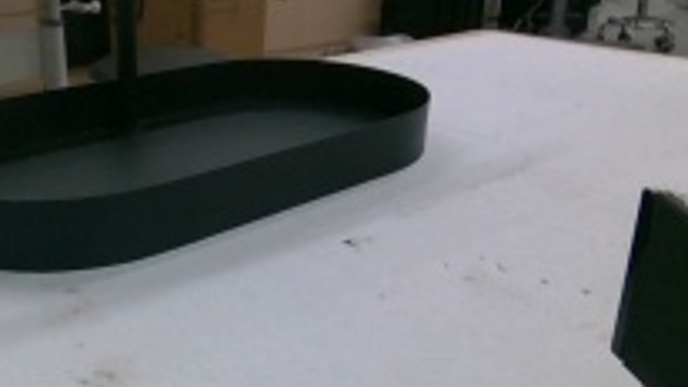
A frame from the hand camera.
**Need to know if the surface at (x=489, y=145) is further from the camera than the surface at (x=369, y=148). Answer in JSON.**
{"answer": true}

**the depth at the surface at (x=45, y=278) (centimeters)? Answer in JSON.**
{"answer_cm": 26.1}

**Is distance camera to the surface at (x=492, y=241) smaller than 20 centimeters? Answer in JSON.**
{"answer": false}

